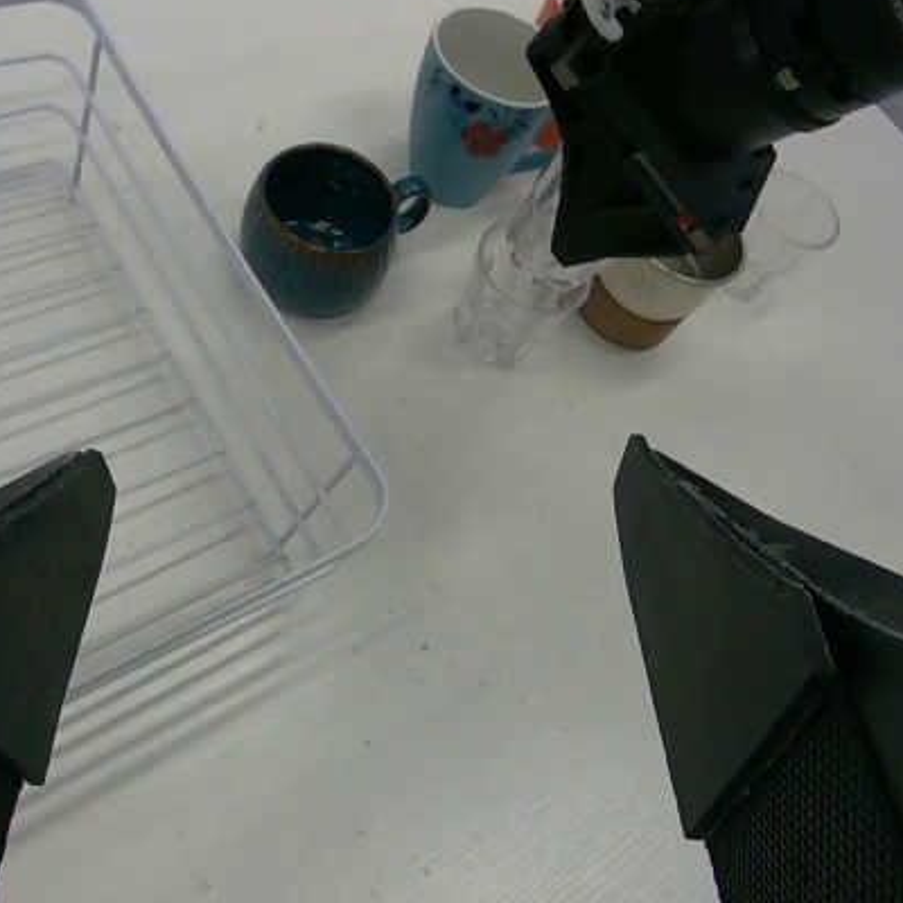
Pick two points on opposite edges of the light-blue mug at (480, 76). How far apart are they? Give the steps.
Physical size ≈ 11.0 cm
Opposite edges: (480, 10), (480, 199)
Size in the image = 199 − 10 = 189 px
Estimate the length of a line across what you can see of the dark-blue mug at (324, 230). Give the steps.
Physical size ≈ 7.8 cm
Opposite edges: (252, 194), (389, 263)
Size in the image = √((389 − 252)² + (263 − 194)²) = 153 px
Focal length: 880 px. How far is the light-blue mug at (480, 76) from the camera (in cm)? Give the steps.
Depth = focal length × physical size ÷ size in the image = 880 × 11.0 ÷ 189 = 51.2 cm
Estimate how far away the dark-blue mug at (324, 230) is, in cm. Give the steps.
Depth = focal length × physical size ÷ size in the image = 880 × 7.8 ÷ 153 = 44.9 cm
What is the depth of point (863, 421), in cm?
56.7
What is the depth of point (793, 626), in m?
0.08
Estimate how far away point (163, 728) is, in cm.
36.9
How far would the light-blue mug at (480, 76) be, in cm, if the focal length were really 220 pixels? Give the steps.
Depth = focal length × physical size ÷ size in the image = 220 × 11.0 ÷ 189 = 12.8 cm
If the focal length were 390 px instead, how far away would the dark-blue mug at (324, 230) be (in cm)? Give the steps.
Depth = focal length × physical size ÷ size in the image = 390 × 7.8 ÷ 153 = 19.9 cm
